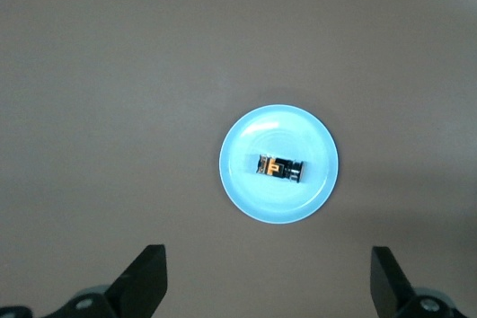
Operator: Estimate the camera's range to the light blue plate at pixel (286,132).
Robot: 0.559 m from the camera.
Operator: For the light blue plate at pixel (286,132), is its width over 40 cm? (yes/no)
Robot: No.
